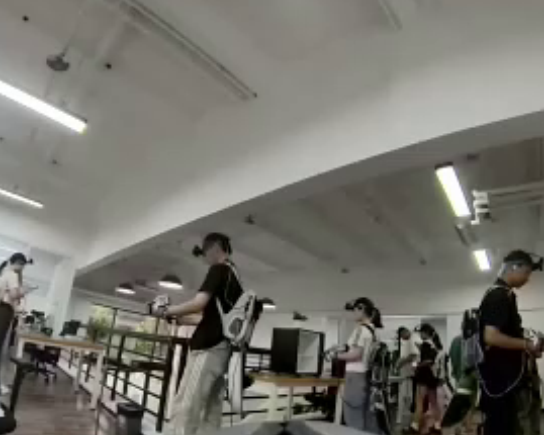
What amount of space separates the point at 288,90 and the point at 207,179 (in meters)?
1.233

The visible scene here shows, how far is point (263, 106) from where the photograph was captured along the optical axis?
3.042m

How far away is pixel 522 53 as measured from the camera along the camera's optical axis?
1.404 meters

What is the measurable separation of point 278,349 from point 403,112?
8.220 ft

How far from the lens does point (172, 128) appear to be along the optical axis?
4.236 metres

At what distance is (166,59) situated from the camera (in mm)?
3184

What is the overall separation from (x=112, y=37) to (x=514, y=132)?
367.0 cm

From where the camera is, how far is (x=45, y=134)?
4.433 metres

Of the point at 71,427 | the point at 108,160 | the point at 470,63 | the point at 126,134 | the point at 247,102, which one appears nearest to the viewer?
the point at 470,63

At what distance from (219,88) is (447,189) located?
287.5 cm

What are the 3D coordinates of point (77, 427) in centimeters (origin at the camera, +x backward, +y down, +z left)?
(-223.5, 195.6, 191.4)

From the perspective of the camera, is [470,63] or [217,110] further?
[217,110]

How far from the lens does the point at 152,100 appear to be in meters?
3.770

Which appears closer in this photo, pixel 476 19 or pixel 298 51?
pixel 476 19

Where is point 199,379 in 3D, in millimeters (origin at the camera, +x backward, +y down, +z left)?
(-1796, 1049, 488)

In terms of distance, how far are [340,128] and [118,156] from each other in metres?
4.177

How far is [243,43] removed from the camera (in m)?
2.782

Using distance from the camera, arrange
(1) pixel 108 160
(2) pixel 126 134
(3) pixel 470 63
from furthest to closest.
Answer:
(1) pixel 108 160, (2) pixel 126 134, (3) pixel 470 63

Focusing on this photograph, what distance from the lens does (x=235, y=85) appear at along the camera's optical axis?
10.352 feet

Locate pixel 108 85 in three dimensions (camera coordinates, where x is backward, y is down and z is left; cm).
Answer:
(-356.2, -170.7, 204.8)

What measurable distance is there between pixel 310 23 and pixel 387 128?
1.365 metres

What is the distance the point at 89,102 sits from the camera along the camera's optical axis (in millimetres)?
3828

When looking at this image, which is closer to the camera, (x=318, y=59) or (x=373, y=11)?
(x=373, y=11)
